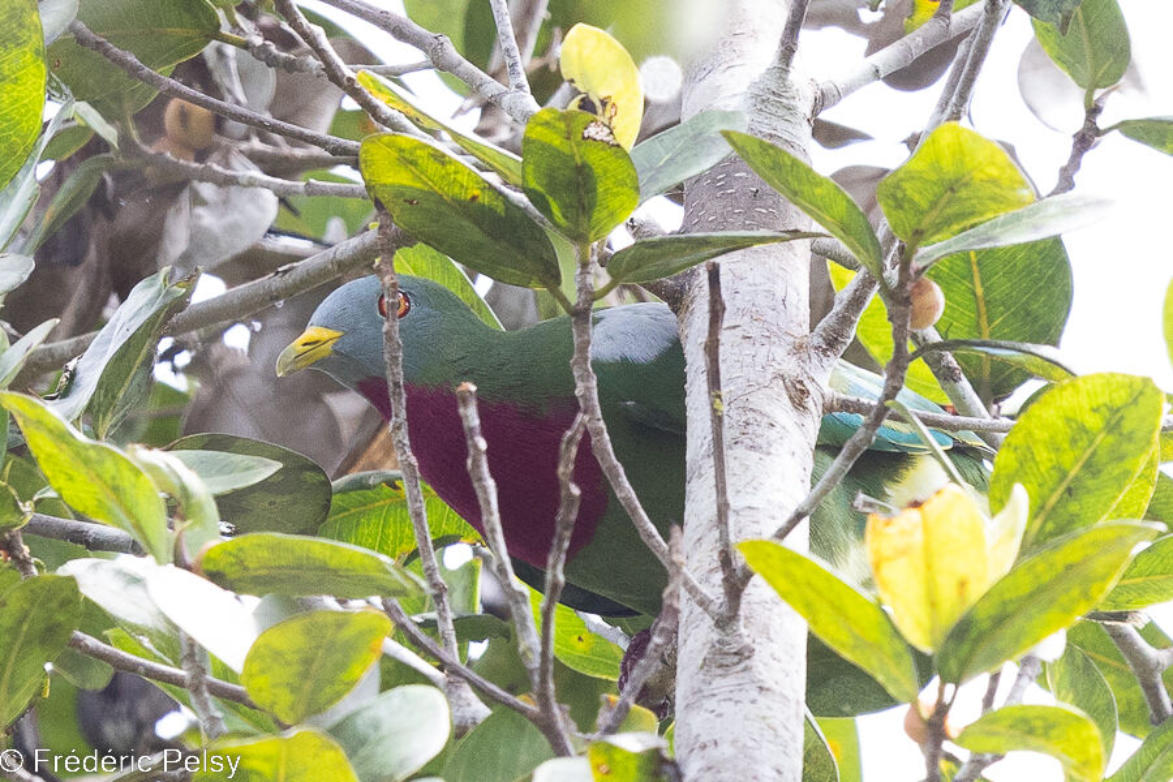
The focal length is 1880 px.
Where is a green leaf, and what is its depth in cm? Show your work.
Location: (304, 568)
Edge pixels: (200, 558), (419, 584)
Size in pixels = sqrt((419 - 200)^2 + (584 - 558)^2) = 221 px
Physical size ≈ 6.2 cm
Depth = focal length * physical size / size in pixels = 1880 * 6.2 / 221 = 52.7 cm
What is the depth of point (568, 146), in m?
0.542
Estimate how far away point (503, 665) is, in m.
0.830
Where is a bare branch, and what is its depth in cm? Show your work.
Location: (506, 574)
Edge pixels: (459, 386), (561, 753)
Size in pixels = sqrt((561 - 459)^2 + (753 - 386)^2) = 381 px
Physical size ≈ 10.8 cm
Depth = focal length * physical size / size in pixels = 1880 * 10.8 / 381 = 53.3 cm
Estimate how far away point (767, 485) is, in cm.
59.8
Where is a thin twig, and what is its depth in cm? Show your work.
Location: (405, 439)
Edge pixels: (382, 213), (452, 654)
Size in pixels = sqrt((452 - 382)^2 + (654 - 213)^2) = 447 px
Physical size ≈ 14.6 cm
Depth = focal length * physical size / size in pixels = 1880 * 14.6 / 447 = 61.4 cm
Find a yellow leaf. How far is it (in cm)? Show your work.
Location: (929, 563)
Edge pixels: (914, 644), (950, 484)
Size in pixels = sqrt((950 - 914)^2 + (644 - 484)^2) = 164 px
Physical size ≈ 4.3 cm
Depth = focal length * physical size / size in pixels = 1880 * 4.3 / 164 = 49.3 cm
